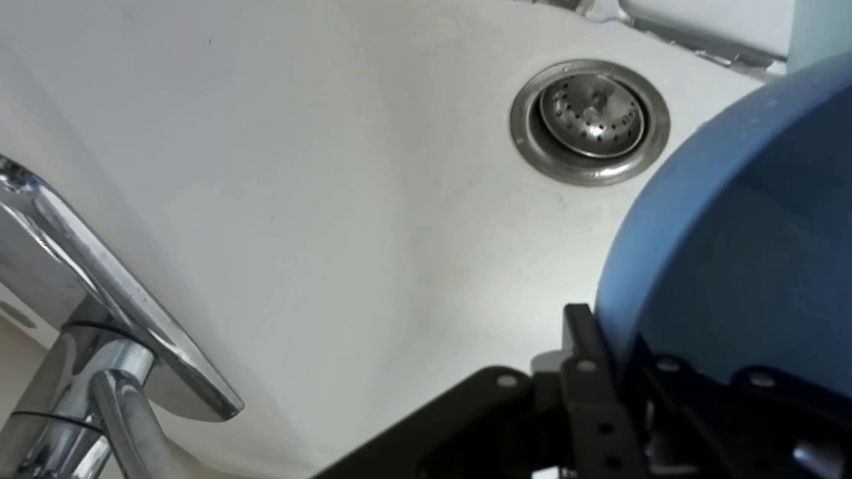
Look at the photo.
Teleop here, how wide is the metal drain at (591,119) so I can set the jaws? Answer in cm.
About 11.7 cm across.
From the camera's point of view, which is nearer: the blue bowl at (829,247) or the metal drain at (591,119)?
The blue bowl, I think.
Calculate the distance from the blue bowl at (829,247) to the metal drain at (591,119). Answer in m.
About 0.267 m apart.
